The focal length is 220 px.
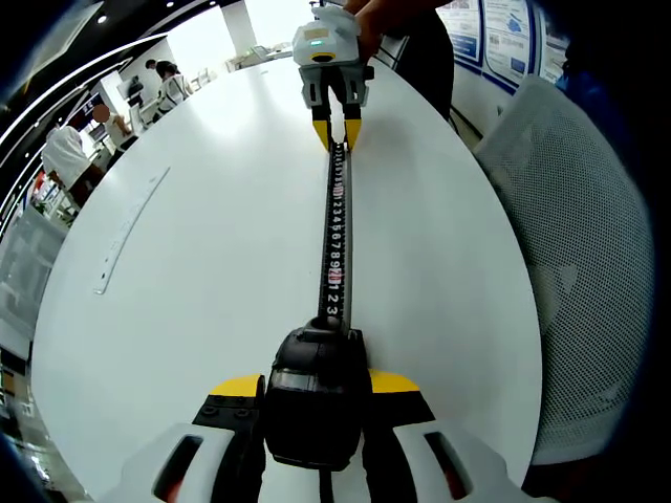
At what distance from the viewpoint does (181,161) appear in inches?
14.66

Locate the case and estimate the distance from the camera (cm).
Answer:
(316,393), 7.7 cm

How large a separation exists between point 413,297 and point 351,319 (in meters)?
0.056

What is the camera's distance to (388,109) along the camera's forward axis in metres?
0.365

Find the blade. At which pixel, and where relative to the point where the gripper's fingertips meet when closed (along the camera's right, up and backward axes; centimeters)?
(336, 232), offset (0.9, 9.0, -10.1)

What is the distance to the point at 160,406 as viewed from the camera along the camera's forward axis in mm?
149

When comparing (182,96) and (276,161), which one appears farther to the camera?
(182,96)

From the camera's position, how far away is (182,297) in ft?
0.683

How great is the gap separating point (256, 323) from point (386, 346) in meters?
0.111

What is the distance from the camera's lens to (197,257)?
231mm

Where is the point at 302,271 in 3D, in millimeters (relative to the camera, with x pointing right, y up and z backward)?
(-19, -6, -204)

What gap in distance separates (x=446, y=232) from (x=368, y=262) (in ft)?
0.302

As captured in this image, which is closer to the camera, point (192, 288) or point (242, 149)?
point (192, 288)

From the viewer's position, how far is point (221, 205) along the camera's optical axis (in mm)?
268

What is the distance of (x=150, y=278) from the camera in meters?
0.229

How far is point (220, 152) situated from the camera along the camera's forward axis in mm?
351

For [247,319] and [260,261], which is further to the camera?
[260,261]

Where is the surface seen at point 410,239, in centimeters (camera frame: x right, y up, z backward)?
(8.5, 2.5, -20.6)

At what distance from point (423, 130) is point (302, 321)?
365mm
